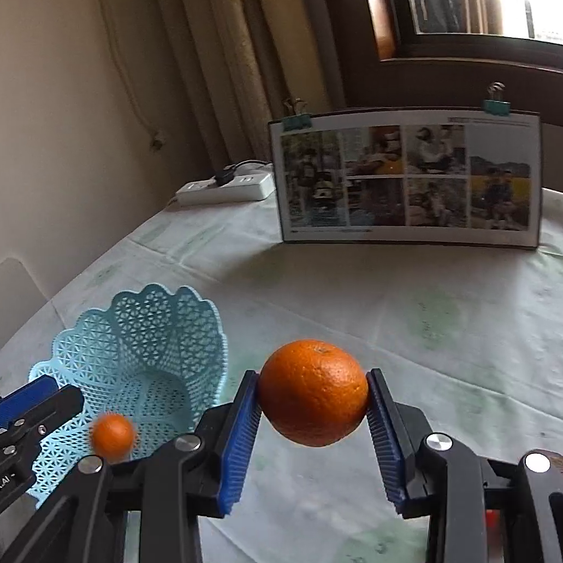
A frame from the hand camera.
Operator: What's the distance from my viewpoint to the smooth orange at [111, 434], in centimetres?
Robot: about 18.7 cm
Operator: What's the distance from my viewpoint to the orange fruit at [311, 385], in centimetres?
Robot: about 9.9 cm
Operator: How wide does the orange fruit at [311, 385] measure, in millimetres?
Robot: about 36 mm
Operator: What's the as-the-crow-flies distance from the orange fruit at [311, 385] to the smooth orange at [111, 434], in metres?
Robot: about 0.178 m
